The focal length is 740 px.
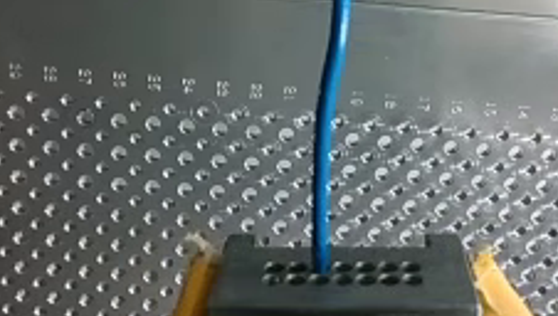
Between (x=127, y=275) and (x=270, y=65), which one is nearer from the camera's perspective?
(x=270, y=65)

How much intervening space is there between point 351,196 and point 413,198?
1.51 inches

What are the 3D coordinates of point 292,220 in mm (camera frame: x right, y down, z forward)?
(9, 39, 464)

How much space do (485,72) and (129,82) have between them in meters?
0.209

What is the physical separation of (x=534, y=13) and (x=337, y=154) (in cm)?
14.0

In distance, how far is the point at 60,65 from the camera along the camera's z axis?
0.444m

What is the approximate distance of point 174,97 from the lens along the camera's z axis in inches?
17.55

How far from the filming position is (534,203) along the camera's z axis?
1.479 ft

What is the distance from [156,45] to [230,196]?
10.0 cm

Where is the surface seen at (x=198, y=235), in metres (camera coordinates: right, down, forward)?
(-0.050, 0.049, 0.466)

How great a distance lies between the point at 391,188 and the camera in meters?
0.454

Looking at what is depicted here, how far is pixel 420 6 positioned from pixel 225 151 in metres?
0.144

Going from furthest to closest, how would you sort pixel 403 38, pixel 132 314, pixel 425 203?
1. pixel 132 314
2. pixel 425 203
3. pixel 403 38

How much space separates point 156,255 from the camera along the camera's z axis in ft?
1.561

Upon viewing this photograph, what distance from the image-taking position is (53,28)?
1.439ft

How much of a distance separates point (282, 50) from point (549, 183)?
18.2cm

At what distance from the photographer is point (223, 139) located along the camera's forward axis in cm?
45.2

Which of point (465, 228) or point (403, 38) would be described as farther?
point (465, 228)

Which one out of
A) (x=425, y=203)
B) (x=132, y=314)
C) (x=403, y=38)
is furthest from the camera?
(x=132, y=314)

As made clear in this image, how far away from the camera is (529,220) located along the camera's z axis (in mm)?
454

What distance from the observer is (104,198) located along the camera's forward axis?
1.539 ft

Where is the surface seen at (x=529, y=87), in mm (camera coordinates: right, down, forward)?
(148, -42, 430)
